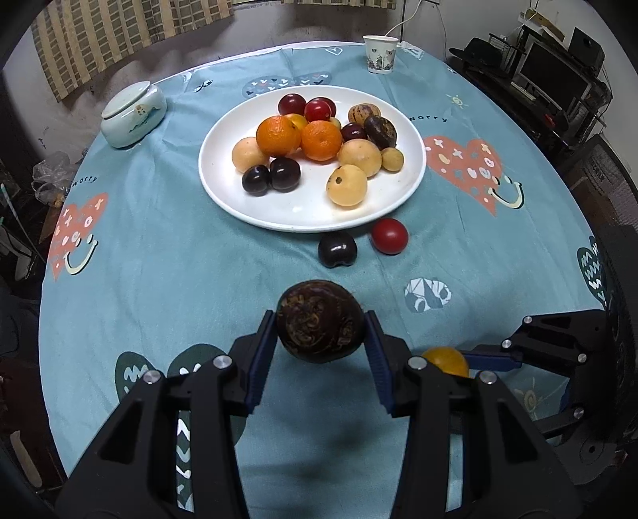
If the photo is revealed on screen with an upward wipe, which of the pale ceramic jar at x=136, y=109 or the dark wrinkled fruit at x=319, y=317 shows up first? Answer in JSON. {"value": "the dark wrinkled fruit"}
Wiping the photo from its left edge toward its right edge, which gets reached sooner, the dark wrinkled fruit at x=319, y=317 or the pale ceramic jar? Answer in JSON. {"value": "the pale ceramic jar"}
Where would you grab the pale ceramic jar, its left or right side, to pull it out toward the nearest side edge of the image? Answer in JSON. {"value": "left"}
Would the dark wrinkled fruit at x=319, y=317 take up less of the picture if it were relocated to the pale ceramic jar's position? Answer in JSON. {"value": "yes"}
